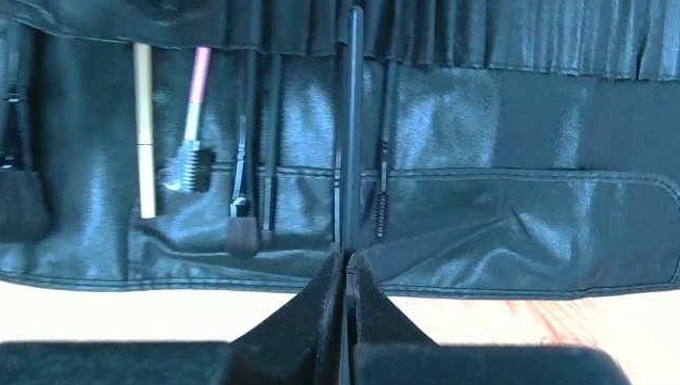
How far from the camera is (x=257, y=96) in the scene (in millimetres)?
262

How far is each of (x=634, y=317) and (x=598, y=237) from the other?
0.212 feet

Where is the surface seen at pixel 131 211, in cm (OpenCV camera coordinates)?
(-11.7, 1.1, 26.5)

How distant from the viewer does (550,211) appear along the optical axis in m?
0.265

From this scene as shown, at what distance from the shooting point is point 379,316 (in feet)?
0.295

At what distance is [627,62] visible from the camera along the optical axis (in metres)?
0.261

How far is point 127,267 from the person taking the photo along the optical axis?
26.9 cm

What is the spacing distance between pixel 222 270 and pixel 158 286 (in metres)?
0.038

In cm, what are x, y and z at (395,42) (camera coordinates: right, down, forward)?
(3.2, -8.4, 25.7)

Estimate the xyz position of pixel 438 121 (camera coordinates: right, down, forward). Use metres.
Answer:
(0.057, -0.041, 0.263)

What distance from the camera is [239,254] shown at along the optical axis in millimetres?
263

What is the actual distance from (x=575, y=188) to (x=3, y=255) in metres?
0.333

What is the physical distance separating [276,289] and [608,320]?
8.26 inches

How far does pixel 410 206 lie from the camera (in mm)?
266

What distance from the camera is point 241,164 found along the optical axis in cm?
26.0

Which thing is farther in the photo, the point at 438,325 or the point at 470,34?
the point at 438,325

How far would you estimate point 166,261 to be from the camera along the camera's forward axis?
26.9 cm

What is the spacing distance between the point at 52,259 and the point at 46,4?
139 mm

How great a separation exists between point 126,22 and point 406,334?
0.244 metres
